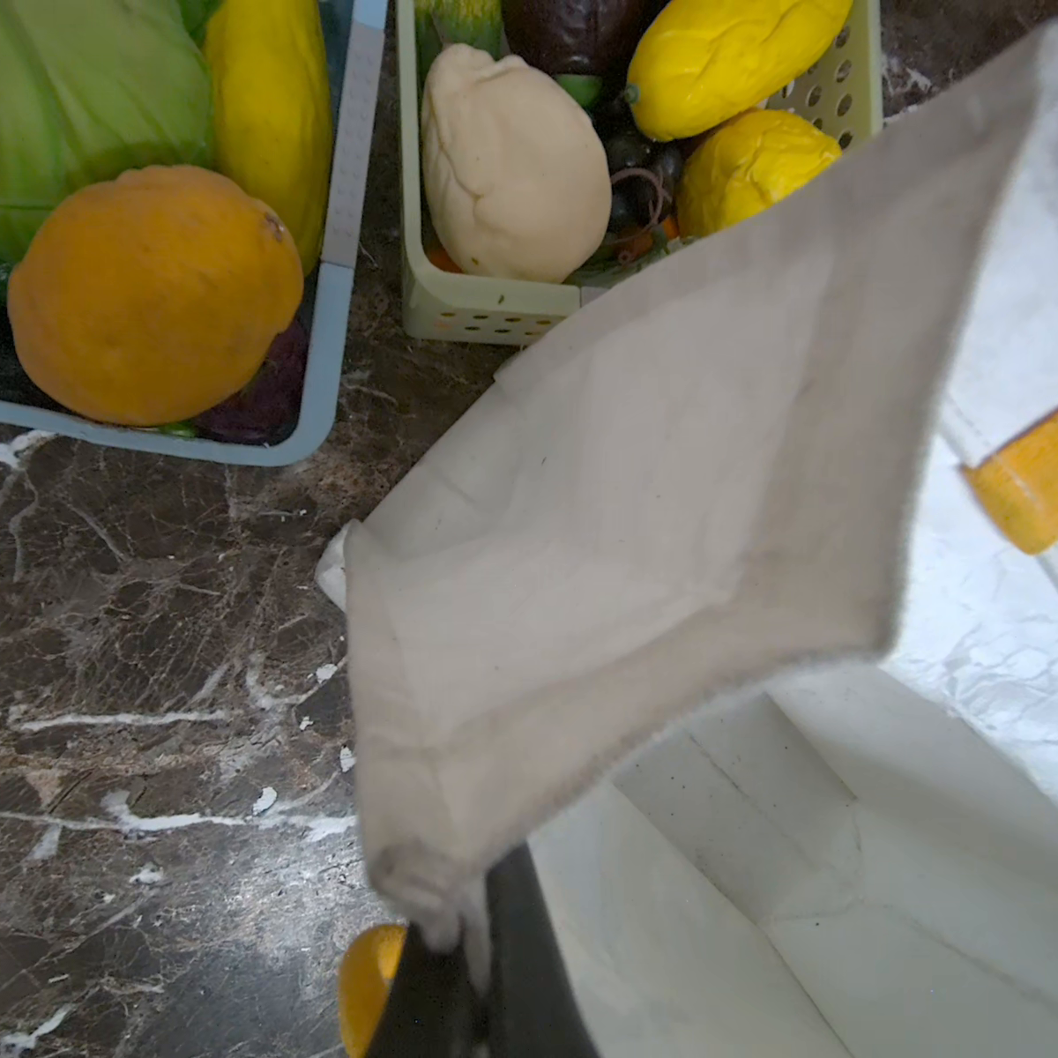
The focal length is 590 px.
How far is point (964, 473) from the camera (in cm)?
11.4
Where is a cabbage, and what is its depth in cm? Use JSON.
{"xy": [7, 100], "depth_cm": 15.6}
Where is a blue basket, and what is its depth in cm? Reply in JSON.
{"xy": [336, 270], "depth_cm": 19.9}
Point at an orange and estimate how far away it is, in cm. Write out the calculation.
Location: (160, 273)
Endpoints: (72, 410), (230, 180)
Size in the image = √((230 − 72)² + (410 − 180)²) = 279 px
Real size ≈ 7.8 cm
Depth = focal length × real size / size in the image = 590 × 7.8 / 279 = 16.5 cm
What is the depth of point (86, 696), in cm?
25.3
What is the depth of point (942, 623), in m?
0.139
